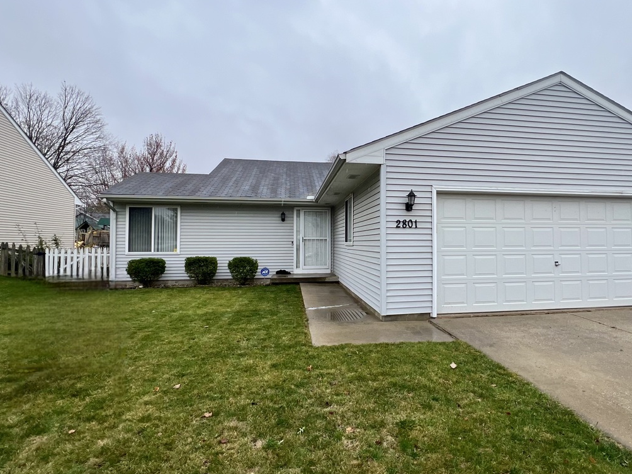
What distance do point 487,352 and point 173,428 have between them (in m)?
3.40

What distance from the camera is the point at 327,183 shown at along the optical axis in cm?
818

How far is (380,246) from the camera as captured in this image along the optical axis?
613cm

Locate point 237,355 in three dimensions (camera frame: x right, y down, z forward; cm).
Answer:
(-89, 140, 456)

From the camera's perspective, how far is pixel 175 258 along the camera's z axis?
11.6m

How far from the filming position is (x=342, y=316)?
658 centimetres

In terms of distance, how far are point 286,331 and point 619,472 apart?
422cm

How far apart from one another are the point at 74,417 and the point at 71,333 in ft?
10.6

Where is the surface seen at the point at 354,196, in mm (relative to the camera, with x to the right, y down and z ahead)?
(968, -953, 8628)

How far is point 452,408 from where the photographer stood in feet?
9.64

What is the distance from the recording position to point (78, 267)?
11665 millimetres

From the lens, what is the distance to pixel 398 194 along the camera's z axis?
6.03m

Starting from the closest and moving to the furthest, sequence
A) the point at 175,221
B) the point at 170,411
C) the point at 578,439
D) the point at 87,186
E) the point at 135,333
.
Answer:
1. the point at 578,439
2. the point at 170,411
3. the point at 135,333
4. the point at 175,221
5. the point at 87,186

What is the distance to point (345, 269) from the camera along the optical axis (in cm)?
981

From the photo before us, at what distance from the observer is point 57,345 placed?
17.5 feet

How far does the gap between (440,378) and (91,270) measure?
11.1 meters

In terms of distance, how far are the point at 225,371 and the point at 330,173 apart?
4.41 meters

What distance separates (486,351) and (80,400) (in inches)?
165

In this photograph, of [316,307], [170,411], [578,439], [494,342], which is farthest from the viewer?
[316,307]

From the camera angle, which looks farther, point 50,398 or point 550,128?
point 550,128

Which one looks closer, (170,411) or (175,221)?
(170,411)

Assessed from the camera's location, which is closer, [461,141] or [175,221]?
[461,141]

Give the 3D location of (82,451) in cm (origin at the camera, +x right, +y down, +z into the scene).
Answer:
(-151, 141, 268)
